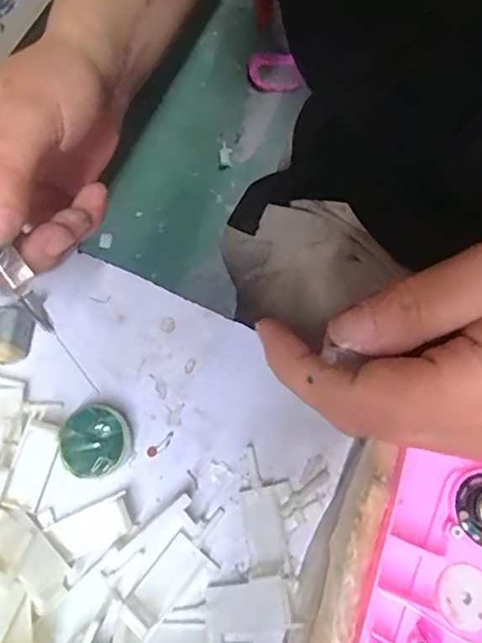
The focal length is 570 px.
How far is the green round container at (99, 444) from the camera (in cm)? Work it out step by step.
Edges: (96, 400), (96, 478)
Physical size ~ 3.7 cm
Size in pixels = 478 - 400 = 78 px
Distance from the camera = focal length * physical size / size in pixels = 570 * 3.7 / 78 = 27.0 cm
